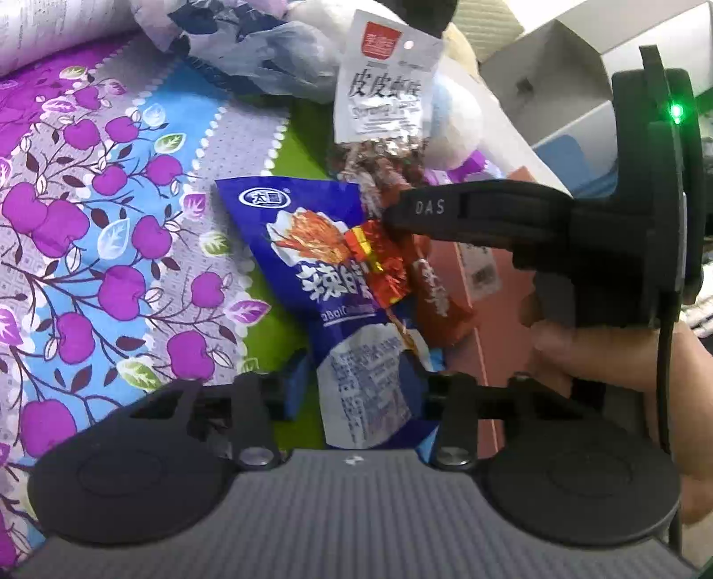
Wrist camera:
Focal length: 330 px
Does the photo show a blue snack bag? Format: JSON
=> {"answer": true}
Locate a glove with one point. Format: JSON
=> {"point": null}
